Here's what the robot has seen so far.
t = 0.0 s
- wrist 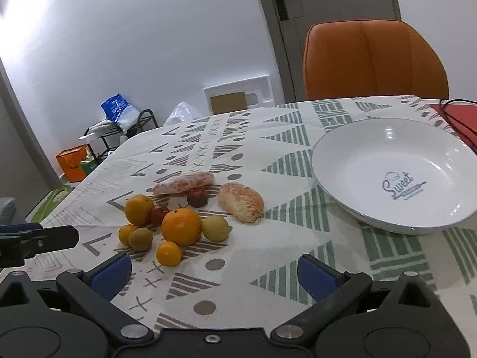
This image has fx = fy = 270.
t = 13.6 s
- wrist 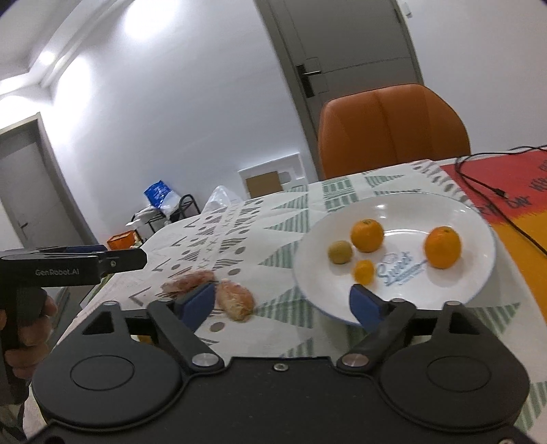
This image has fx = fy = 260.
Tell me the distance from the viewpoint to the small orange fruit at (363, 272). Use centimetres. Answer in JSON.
{"estimate_cm": 23.3}
